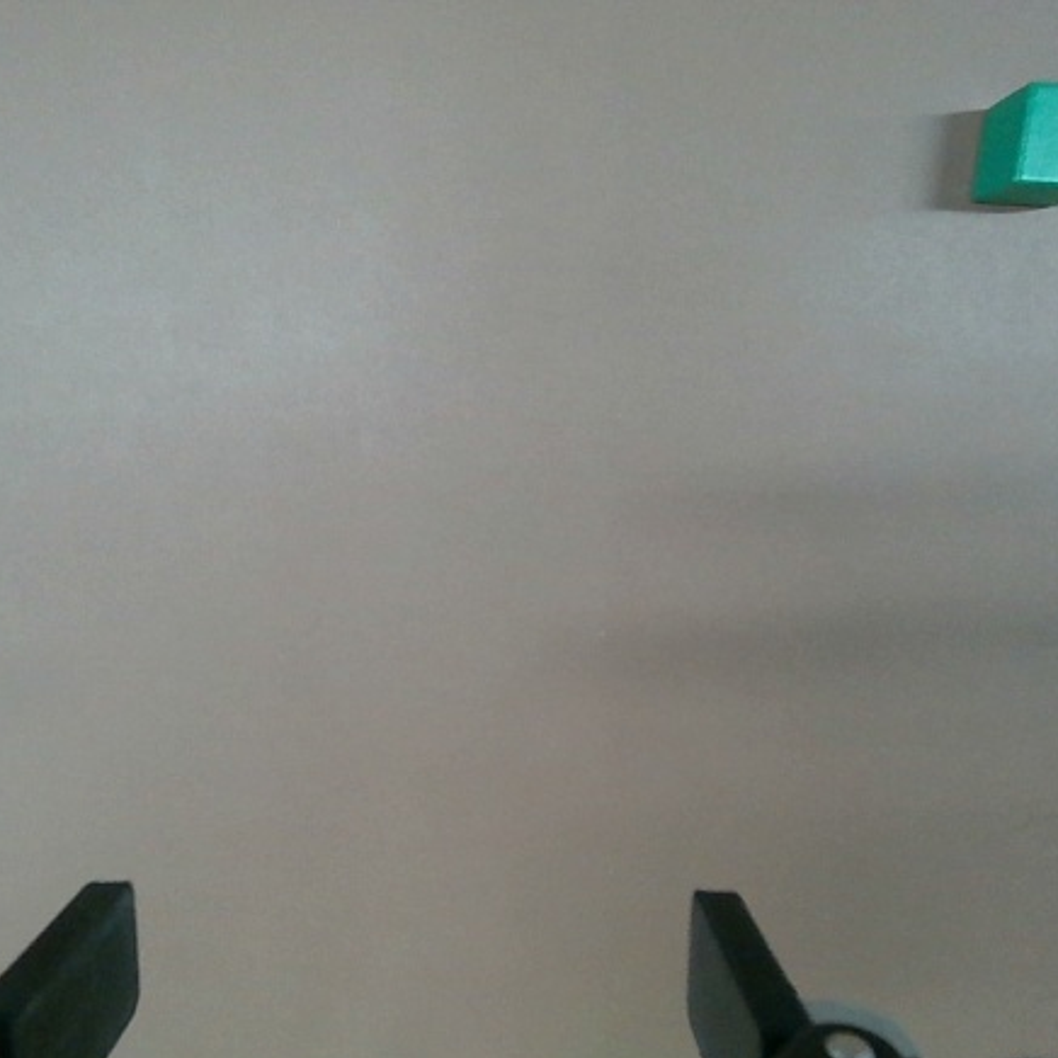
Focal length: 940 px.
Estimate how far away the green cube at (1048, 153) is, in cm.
46.6
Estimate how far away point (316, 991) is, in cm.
65.8
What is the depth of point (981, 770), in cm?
60.6
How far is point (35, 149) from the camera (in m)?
0.55
